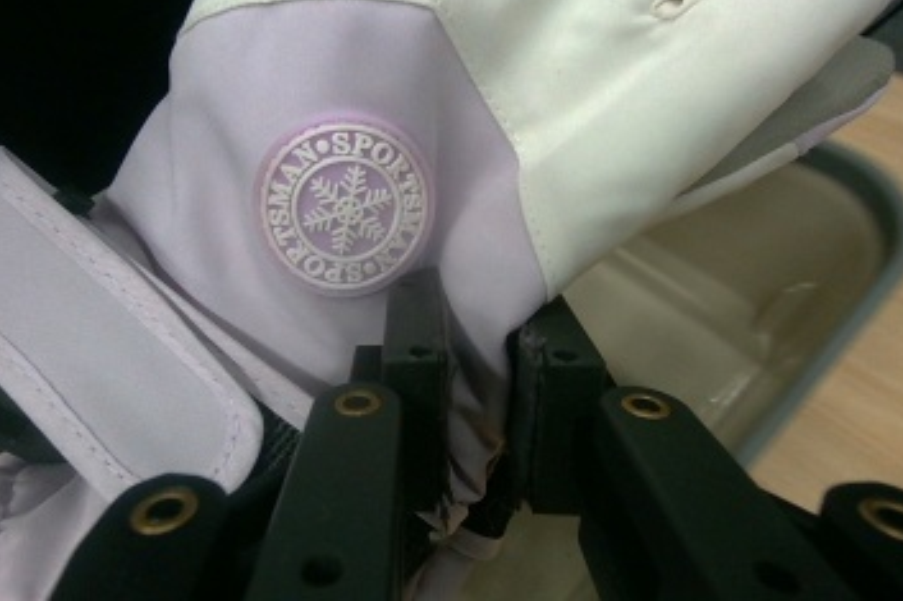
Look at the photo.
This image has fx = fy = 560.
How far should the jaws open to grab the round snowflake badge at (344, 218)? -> Roughly 2.6 cm
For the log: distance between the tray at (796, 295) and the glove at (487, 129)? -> Roughly 19.3 cm
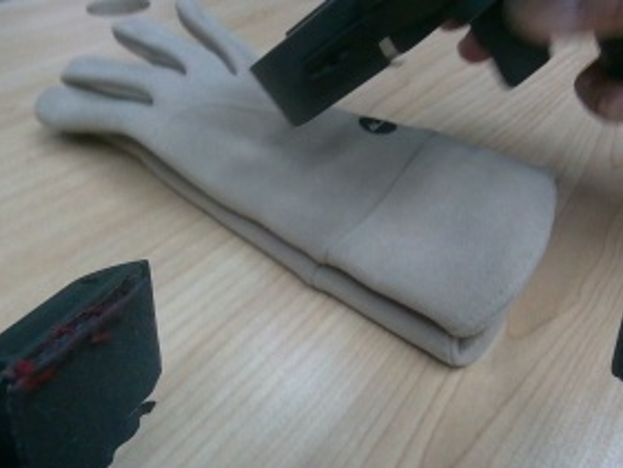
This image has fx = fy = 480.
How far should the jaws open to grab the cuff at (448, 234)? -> Roughly 5.6 cm
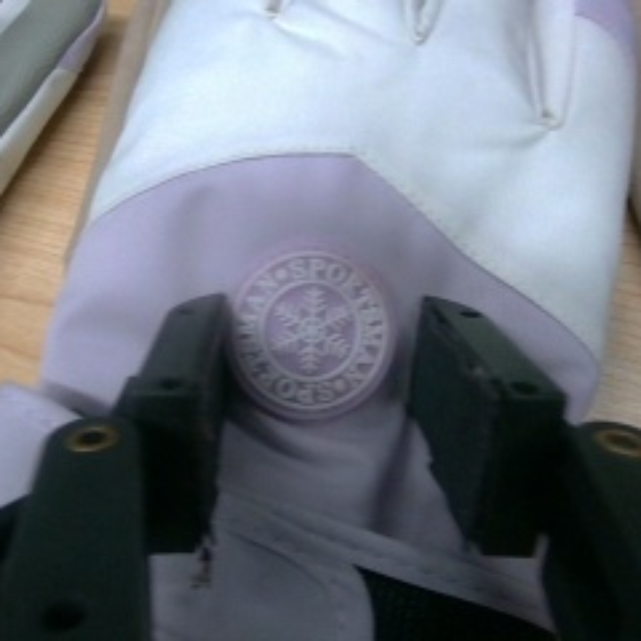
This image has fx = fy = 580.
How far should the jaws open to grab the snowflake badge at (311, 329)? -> Roughly 2.5 cm
